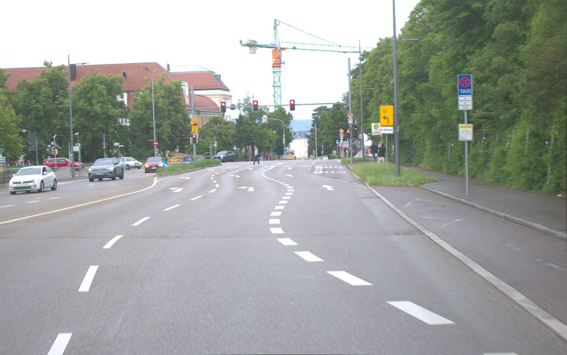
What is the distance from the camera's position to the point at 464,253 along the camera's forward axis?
50.3 feet

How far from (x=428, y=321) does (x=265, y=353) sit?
2.10m

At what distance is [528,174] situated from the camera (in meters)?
33.3

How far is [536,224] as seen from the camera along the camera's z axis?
19.5 meters

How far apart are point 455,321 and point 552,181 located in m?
23.5

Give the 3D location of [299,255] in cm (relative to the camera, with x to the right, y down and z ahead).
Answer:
(28, 124, 1563)

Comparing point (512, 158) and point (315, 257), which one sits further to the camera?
point (512, 158)

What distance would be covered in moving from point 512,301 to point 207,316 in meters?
3.20

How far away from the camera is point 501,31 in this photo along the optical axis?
4561 cm

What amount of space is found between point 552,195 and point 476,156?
21.1 m

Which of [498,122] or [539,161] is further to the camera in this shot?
[498,122]

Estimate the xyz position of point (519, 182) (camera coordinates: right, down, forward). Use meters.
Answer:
(8.60, 0.29, 36.61)

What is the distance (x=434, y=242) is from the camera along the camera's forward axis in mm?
17487

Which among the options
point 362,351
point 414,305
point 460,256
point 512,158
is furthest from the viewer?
point 512,158

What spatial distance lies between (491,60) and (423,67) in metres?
31.4

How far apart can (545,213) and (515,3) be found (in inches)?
874

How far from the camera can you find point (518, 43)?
43.7 metres

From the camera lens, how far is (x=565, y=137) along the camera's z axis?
30.8 meters

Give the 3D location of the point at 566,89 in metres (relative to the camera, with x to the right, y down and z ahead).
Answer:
(7.95, -2.35, 28.22)

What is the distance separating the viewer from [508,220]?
70.7ft

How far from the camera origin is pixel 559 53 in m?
24.5

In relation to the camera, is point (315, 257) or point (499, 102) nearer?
point (315, 257)

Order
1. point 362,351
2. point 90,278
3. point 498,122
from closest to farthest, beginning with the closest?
point 362,351 < point 90,278 < point 498,122
